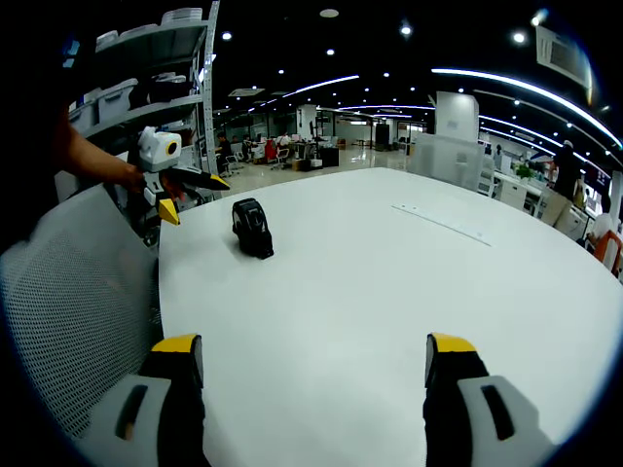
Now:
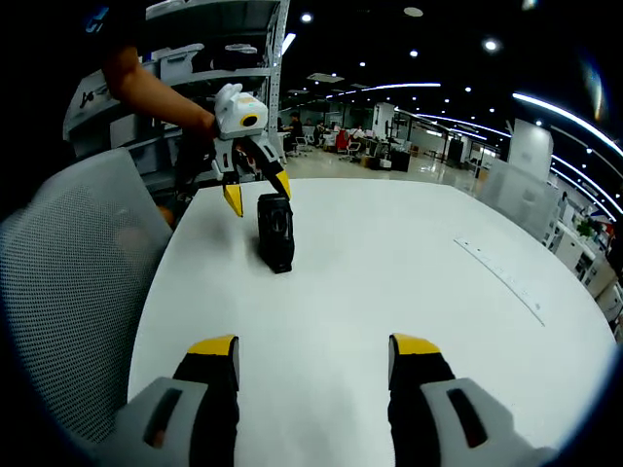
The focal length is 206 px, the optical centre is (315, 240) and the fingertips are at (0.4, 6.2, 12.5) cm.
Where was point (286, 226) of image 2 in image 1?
[262, 220]
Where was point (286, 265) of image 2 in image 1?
[270, 249]
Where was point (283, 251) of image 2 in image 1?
[265, 240]
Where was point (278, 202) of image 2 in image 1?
[252, 204]
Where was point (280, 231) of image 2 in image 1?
[259, 224]
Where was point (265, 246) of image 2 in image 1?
[247, 241]
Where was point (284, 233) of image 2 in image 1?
[262, 227]
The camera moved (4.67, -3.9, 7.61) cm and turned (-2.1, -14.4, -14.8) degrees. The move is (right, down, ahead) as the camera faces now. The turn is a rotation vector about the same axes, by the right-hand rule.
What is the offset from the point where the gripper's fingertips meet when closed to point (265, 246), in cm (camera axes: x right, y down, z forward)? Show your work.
Same point in image 1: (247, 241)
Lens distortion: small
Corrected for the turn = (247, 241) rotated by (2.1, 14.4, 14.8) degrees = (303, 223)
Disparity in x = 303 - 265 = 38 px
Pixels from centre = 303 - 315 = -12 px
Depth = (focal length · move right - pixels from centre · move ahead) / disparity = (206 · 4.67 - (-12) · 7.61) / 38 = (962.02 - (-91.32)) / 38 = 1053.34 / 38 = 27.7 cm
Right of the camera ≈ -6.9 cm
Down from the camera ≈ 0.9 cm
Offset = (right, down, depth) - fingertips = (-6.9, 0.9, 27.7) - (0.4, 6.2, 12.5) = (-7.3, -5.3, 15.2) cm
Between the fingers? no
